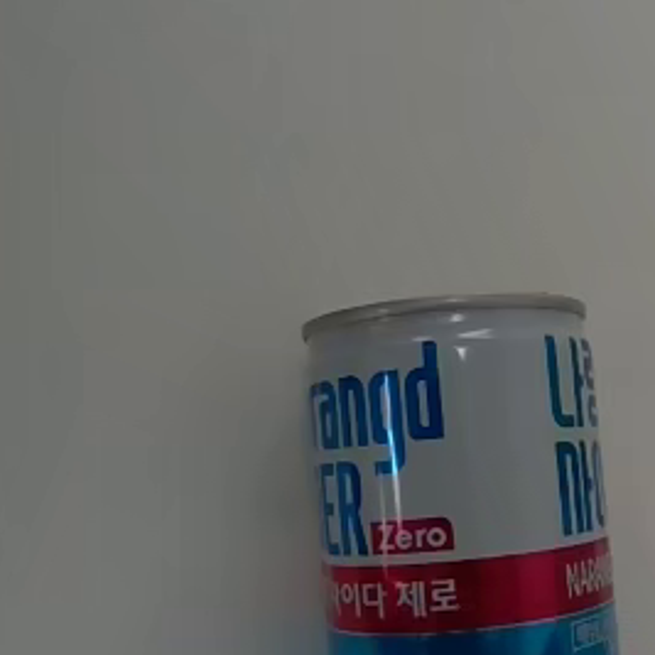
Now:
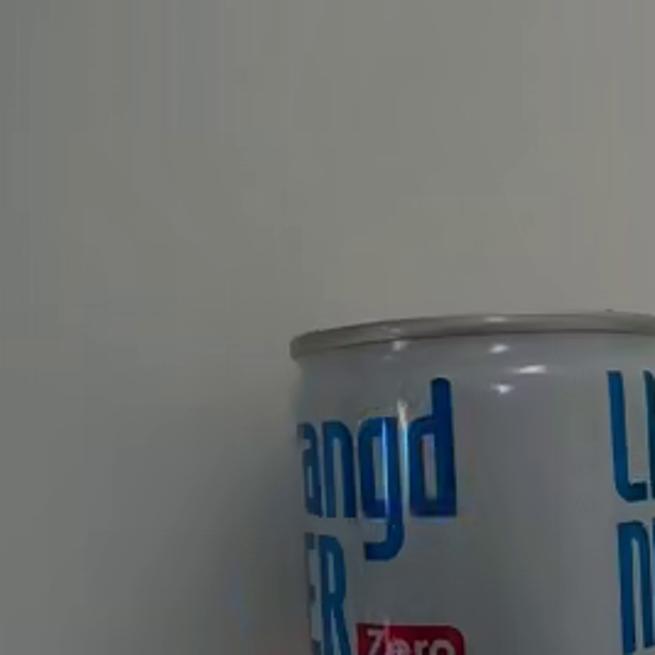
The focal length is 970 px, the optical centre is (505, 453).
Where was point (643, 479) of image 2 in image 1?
[572, 413]
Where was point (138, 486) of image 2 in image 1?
[178, 446]
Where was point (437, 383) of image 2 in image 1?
[427, 344]
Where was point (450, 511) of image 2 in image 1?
[439, 434]
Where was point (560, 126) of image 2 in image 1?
[492, 165]
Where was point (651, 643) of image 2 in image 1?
[582, 530]
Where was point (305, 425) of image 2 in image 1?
[322, 383]
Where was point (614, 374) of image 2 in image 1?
[549, 337]
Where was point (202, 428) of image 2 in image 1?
[226, 399]
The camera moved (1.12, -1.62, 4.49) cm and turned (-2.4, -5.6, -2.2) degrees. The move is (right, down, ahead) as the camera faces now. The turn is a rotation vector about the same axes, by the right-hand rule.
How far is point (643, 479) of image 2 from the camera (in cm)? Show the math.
Match in image 1: (572, 413)
Lens distortion: small
Without the rotation = (572, 413) rotated by (2.4, 5.6, 2.2) degrees = (671, 376)
Parallax in y = 376 − 479 = -103 px
Pixels from centre = 376 − 453 = -77 px
Depth = (focal length × move down − pixels from centre × move ahead) ÷ parallax = (970 × (-1.62) − (-77) × 4.49) ÷ (-103) = (-1571.4 − (-345.73)) ÷ (-103) = -1225.67 ÷ (-103) = 11.9 cm
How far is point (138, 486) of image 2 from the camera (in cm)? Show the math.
Match in image 1: (178, 446)
Lens distortion: small
Without the rotation = (178, 446) rotated by (2.4, 5.6, 2.2) degrees = (281, 396)
Parallax in x = 281 − 138 = 143 px
Pixels from centre = 281 − 505 = -224 px
Depth = (focal length × move right − pixels from centre × move ahead) ÷ parallax = (970 × 1.12 − (-224) × 4.49) ÷ 143 = (1086.4 − (-1005.76)) ÷ 143 = 2092.16 ÷ 143 = 14.6 cm
